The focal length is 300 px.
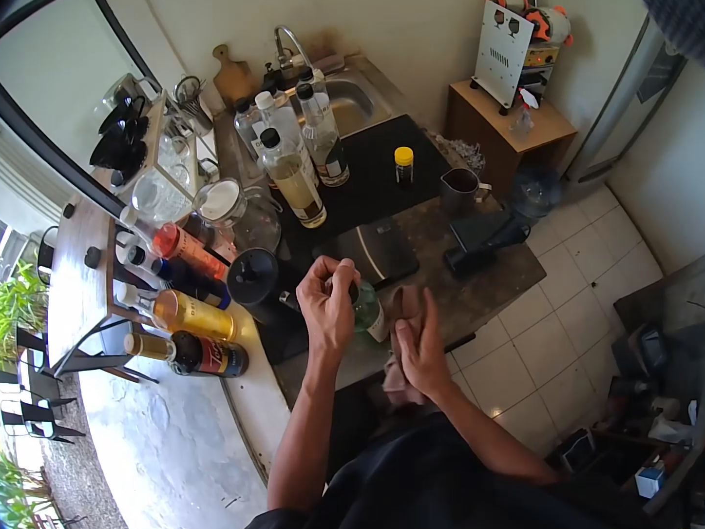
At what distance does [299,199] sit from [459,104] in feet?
3.51

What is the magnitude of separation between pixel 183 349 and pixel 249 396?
20.4 cm

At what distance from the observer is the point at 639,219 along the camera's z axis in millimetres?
1158

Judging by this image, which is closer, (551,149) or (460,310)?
(460,310)

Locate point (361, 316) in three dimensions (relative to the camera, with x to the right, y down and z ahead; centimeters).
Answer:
(1.0, 6.3, 36.1)

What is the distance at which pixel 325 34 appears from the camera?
823 mm

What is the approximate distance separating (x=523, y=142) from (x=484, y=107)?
233 mm

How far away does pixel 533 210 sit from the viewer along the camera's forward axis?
1.28m

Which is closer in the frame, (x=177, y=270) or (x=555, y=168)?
(x=177, y=270)

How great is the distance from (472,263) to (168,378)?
5.915 feet

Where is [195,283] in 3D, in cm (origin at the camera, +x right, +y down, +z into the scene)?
(-30.6, 3.4, 52.3)

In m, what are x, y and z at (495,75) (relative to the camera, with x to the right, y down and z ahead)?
(0.555, -0.781, 0.938)

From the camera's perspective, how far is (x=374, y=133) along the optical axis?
789mm

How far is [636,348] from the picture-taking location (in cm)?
86.5

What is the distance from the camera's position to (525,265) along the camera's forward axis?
556mm

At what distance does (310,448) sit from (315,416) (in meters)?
0.04

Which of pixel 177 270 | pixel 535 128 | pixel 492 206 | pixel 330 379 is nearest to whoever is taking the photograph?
pixel 330 379

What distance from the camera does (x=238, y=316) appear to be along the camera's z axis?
2.019 ft

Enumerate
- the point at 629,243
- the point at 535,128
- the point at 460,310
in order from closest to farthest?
the point at 460,310, the point at 535,128, the point at 629,243

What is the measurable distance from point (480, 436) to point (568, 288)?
4.276ft

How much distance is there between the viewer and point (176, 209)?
1.831ft

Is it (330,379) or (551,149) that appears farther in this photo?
(551,149)

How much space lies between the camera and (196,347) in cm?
42.5
